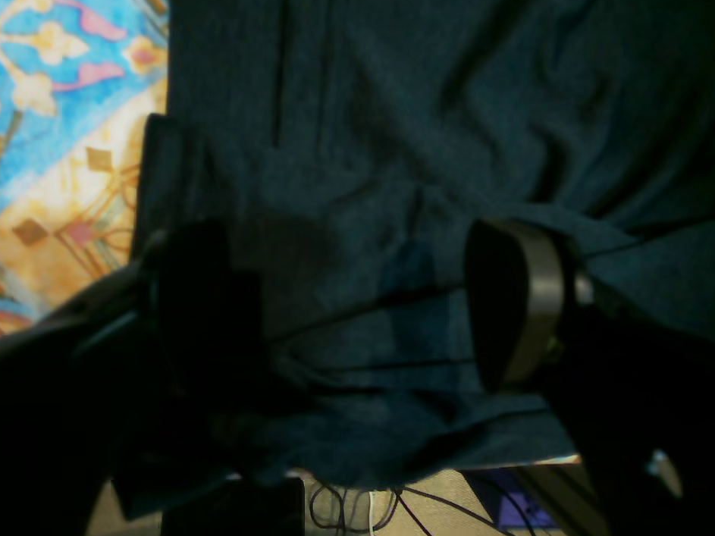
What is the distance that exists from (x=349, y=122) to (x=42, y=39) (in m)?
0.104

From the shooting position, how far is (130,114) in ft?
0.459

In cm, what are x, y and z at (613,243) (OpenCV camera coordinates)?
(10.2, -1.0, 16.2)

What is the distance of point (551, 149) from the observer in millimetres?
162

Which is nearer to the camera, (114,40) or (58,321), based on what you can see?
(58,321)

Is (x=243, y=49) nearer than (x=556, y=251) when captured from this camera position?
No

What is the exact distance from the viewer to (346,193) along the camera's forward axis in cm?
15.0

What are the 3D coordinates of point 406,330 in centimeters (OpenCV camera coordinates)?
(1.8, 2.3, 15.1)

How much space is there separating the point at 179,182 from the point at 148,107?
0.029 m

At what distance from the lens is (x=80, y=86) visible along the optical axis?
0.137 metres

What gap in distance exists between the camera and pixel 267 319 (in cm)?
14.8

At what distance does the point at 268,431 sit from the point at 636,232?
0.168m

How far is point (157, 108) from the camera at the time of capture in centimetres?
14.1

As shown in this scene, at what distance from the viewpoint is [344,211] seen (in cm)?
15.0

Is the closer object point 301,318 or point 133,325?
point 133,325

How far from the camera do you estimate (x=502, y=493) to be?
0.413 metres

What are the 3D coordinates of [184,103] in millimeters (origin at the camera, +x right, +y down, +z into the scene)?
(-57, -54, 136)

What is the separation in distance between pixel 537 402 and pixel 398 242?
88 millimetres

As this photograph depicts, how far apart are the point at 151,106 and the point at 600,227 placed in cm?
17.1

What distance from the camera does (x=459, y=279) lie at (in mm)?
157

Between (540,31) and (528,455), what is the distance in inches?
6.67
